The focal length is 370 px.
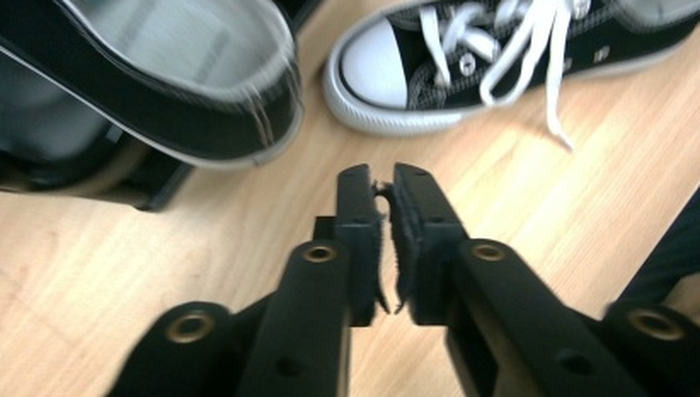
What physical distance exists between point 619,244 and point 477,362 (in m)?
0.253

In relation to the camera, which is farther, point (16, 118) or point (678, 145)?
point (678, 145)

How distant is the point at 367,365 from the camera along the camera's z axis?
25.9cm

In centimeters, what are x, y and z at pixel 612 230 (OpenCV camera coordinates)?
(18.8, 2.3, 26.0)

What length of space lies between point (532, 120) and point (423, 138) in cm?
8.1

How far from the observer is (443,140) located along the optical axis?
27.0cm

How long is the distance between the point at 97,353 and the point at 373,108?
262 mm

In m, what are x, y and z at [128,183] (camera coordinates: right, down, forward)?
(-0.142, -0.010, 0.238)

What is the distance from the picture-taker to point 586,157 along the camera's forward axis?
0.265 m

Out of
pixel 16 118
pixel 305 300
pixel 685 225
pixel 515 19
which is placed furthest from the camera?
pixel 685 225

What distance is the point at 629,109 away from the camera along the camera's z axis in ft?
0.874

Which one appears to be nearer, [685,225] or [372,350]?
[372,350]

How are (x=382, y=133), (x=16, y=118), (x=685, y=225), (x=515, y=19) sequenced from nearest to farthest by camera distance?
(x=16, y=118) < (x=515, y=19) < (x=382, y=133) < (x=685, y=225)

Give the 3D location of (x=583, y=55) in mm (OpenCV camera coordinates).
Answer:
(139, -85, 218)

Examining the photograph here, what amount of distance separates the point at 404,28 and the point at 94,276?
0.278 m

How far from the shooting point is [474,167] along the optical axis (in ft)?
0.878

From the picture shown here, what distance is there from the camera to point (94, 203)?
0.276 m

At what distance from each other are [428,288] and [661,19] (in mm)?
232

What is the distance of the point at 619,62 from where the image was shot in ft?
0.760

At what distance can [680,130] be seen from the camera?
264 mm

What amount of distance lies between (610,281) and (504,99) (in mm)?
156

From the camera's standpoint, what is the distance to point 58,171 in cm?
17.2

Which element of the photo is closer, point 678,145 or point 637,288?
point 678,145
